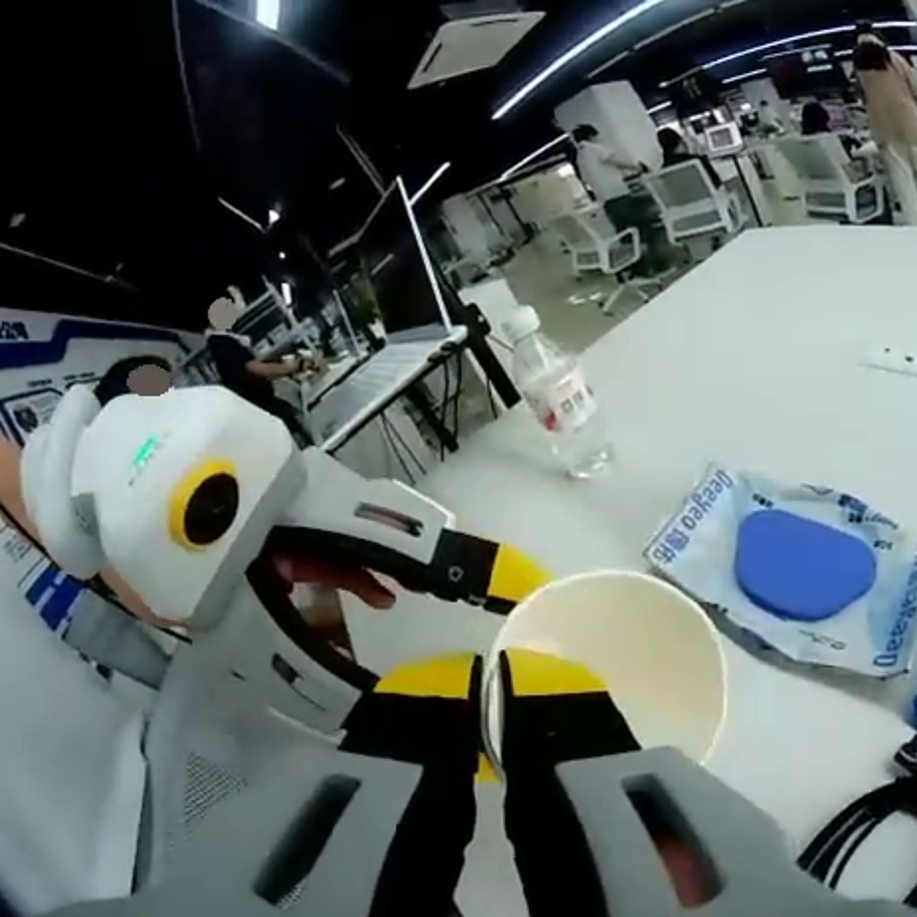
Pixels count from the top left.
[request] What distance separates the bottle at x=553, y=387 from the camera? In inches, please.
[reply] about 14.0 inches
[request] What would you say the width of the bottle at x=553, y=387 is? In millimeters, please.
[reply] about 56 millimeters
